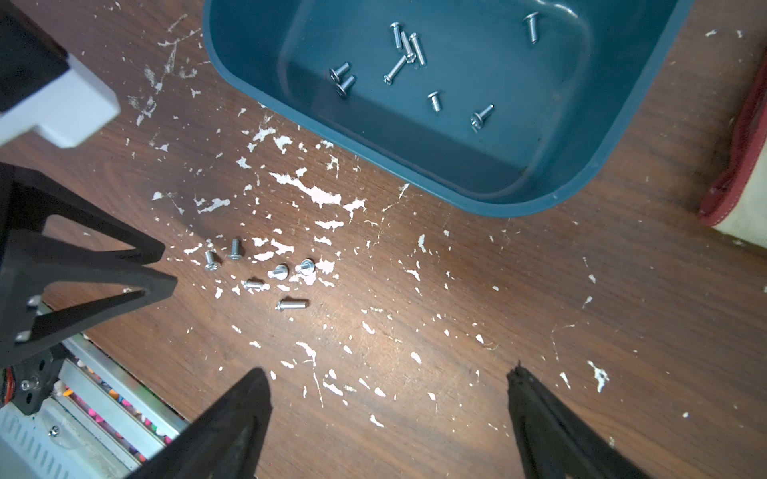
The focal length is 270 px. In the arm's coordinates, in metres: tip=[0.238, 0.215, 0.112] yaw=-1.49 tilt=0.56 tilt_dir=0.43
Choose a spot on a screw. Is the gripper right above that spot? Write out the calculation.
Screw: pixel (390, 75)
Spot straight below the gripper: (417, 316)
Offset right in the picture ≈ -0.019 m
Offset up in the picture ≈ 0.169 m
Picture right, in the arm's axes = (cos(yaw), sin(yaw)) = (cos(-1.49), sin(-1.49)) = (0.081, -0.997)
Picture up, in the arm's axes = (-sin(yaw), cos(yaw)) = (0.997, 0.081)
Move = offset right × picture right + offset up × picture up = -0.019 × (0.081, -0.997) + 0.169 × (0.997, 0.081) = (0.167, 0.033) m
Goal = tip + move = (0.238, 0.215) + (0.167, 0.033) = (0.405, 0.248) m
Distance to move = √(0.167² + 0.033²) = 0.170 m
Lined up (within 0.02 m)? 0.170 ≥ 0.02, so no
